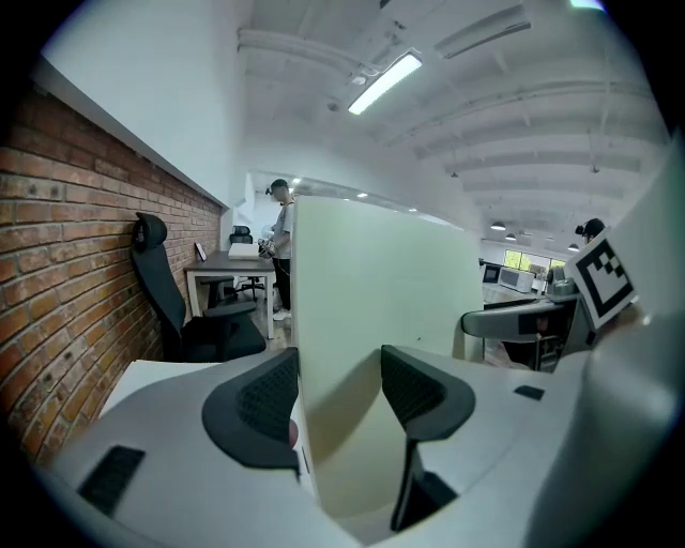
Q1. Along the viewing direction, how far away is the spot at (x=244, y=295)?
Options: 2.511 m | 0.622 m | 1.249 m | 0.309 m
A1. 2.511 m

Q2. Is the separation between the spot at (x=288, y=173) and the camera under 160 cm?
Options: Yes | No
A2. No

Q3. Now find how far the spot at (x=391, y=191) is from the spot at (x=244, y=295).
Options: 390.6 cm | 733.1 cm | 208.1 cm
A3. 390.6 cm

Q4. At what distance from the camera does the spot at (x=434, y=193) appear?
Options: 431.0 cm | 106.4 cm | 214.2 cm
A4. 431.0 cm

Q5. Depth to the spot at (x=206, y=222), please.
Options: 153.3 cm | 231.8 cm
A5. 153.3 cm

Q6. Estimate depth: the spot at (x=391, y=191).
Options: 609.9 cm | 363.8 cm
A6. 363.8 cm

